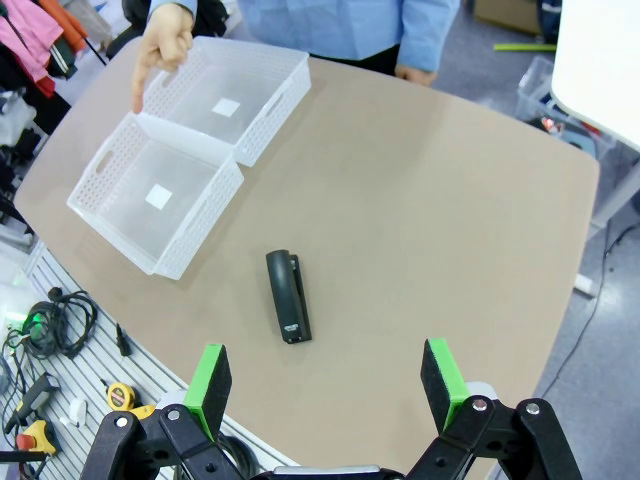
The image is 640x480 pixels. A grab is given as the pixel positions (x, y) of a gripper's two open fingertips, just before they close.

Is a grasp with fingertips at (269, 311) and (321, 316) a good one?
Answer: Yes

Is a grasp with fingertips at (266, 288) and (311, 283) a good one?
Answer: Yes

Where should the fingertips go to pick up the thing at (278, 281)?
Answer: [[271, 301], [309, 292]]

